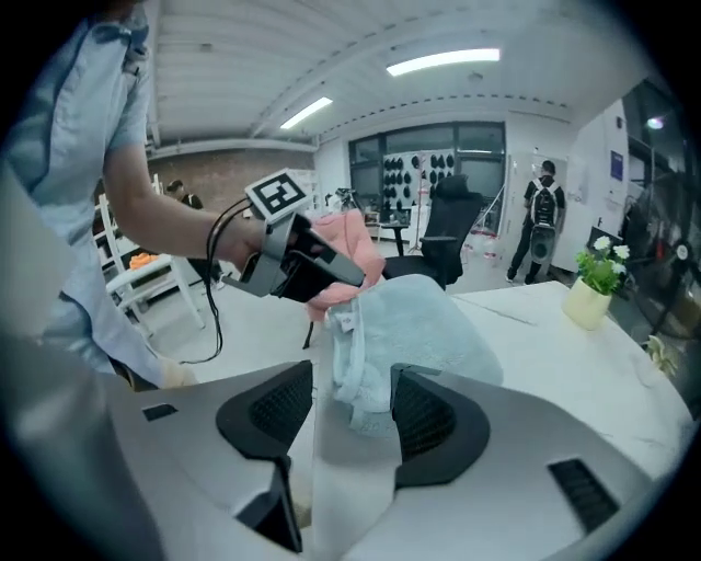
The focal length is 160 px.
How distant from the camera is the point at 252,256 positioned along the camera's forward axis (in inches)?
7.19

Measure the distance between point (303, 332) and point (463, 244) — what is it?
9.311 feet

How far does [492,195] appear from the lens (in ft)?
7.387

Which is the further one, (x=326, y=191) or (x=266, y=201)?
(x=326, y=191)

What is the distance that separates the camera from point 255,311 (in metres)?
1.555

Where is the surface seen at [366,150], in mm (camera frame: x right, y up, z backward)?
(356, 3245, -3377)

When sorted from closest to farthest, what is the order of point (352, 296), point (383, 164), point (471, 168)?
point (352, 296), point (471, 168), point (383, 164)

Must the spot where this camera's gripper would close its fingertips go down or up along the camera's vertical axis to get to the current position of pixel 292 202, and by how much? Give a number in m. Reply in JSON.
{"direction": "up", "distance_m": 0.150}

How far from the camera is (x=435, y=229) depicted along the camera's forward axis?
1229mm

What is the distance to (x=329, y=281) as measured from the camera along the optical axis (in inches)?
9.09

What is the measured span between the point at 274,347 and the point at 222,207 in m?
3.171

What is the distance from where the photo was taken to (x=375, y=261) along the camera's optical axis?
3.306ft

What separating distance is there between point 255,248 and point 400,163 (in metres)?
4.068

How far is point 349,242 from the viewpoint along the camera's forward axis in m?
1.327

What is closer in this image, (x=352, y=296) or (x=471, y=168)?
(x=352, y=296)

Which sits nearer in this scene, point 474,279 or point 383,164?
point 474,279

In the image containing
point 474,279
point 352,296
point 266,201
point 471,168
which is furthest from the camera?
point 471,168

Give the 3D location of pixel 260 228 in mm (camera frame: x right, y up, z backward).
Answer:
(-111, 67, -180)

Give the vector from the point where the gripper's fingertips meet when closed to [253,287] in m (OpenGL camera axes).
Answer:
(-0.110, 0.049, -0.074)

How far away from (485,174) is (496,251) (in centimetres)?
150.0

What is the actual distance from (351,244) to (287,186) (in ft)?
3.785

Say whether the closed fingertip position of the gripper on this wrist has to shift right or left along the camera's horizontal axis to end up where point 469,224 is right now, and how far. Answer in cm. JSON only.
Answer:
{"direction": "right", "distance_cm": 78.2}

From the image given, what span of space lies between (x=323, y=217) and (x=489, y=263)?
2571mm

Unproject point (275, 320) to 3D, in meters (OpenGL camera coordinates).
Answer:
(-0.703, -0.338, -1.427)

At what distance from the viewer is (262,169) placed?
298.5 cm

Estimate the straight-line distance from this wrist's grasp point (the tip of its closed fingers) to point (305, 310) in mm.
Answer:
1503

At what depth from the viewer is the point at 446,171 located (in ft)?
8.561
